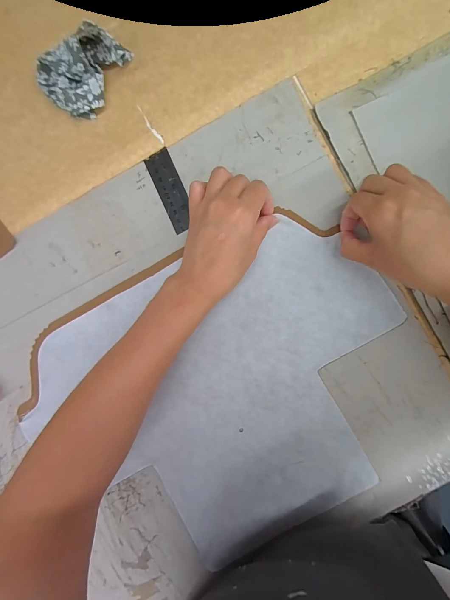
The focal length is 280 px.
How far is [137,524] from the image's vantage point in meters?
0.30

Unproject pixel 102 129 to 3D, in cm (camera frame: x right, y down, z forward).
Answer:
(-13.3, -18.6, 30.4)

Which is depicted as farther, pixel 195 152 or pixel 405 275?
pixel 195 152

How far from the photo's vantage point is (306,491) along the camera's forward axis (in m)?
0.30

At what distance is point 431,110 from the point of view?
0.30 meters

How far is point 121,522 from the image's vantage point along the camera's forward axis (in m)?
0.30

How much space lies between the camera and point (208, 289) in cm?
24.4

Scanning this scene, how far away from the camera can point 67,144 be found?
0.31 m

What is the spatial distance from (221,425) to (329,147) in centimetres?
32.6

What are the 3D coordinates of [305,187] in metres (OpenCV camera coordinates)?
(0.089, -0.124, 0.306)

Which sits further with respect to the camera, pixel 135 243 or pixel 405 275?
pixel 135 243

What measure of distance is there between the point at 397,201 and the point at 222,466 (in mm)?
309

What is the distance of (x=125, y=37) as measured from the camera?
0.994 feet

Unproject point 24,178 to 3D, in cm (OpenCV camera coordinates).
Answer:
(-22.1, -13.4, 30.7)

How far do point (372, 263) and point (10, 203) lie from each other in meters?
0.38

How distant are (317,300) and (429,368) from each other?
13.8cm

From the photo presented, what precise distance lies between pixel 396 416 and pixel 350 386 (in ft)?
0.19

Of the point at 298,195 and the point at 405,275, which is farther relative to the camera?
the point at 298,195

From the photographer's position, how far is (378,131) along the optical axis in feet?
0.98

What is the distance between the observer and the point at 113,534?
11.95 inches

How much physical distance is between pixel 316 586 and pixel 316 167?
366 mm
